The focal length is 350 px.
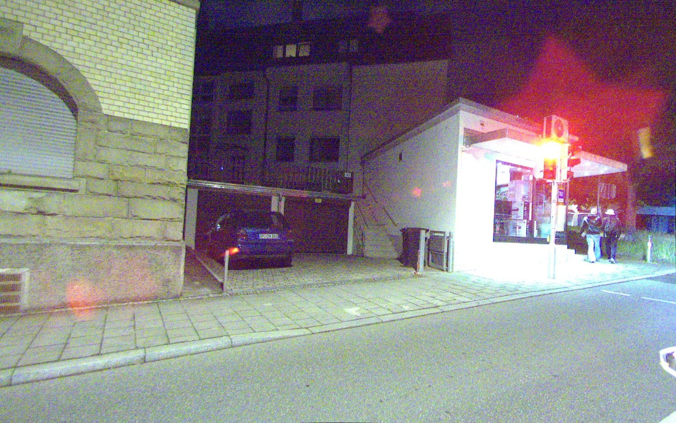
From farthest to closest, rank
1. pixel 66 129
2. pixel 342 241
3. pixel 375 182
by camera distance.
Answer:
pixel 375 182 → pixel 342 241 → pixel 66 129

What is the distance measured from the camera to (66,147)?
5.07 m

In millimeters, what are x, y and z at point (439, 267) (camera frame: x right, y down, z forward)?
(2612, 1356, 9128)

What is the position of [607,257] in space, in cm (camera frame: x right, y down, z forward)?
(883, 137, 1148)

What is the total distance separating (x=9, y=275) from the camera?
4.54 meters

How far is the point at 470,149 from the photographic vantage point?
30.4 feet

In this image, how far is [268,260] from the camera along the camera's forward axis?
31.3ft

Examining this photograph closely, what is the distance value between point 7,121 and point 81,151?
3.08ft

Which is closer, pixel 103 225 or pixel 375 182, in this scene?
pixel 103 225

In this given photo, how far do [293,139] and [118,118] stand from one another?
14.0 meters

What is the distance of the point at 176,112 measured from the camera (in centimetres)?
563

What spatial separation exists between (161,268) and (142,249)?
0.39 m

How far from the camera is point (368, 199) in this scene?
15.7 metres

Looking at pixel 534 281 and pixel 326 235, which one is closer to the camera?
pixel 534 281

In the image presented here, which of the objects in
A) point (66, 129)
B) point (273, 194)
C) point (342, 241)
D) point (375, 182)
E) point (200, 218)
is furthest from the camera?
point (375, 182)

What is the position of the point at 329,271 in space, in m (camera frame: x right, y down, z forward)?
(-0.25, 1.29, 8.07)

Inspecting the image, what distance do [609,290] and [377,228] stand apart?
750cm

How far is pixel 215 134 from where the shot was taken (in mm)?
19641

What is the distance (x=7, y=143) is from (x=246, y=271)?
14.7 ft

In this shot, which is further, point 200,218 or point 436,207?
point 200,218

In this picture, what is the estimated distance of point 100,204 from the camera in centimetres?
507

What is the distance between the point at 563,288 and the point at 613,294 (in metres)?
0.86

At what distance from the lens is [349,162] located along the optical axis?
1762 cm
